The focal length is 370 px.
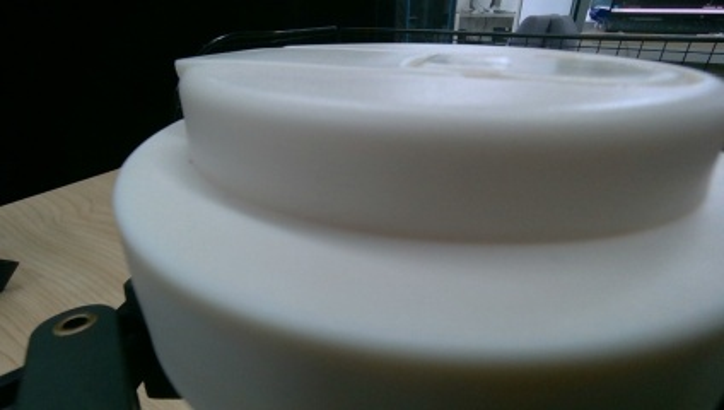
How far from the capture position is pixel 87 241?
32.8 centimetres

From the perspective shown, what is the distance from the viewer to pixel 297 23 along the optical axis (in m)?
1.409

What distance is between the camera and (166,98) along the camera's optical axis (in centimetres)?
115.1

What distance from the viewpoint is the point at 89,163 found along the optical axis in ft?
3.350

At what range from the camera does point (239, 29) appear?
1292 mm

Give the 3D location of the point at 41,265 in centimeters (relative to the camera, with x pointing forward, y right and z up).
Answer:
(29.8, -25.9, -4.9)

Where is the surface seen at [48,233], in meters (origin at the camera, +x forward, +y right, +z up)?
(0.340, -0.289, -0.026)

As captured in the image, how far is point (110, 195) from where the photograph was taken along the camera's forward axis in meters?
0.406

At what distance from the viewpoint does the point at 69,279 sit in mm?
284

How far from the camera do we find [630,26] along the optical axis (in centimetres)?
144.0

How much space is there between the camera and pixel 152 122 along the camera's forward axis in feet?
3.728

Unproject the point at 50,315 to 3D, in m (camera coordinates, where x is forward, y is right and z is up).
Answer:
(0.251, -0.212, -0.075)

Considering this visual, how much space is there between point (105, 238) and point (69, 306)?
0.293 feet
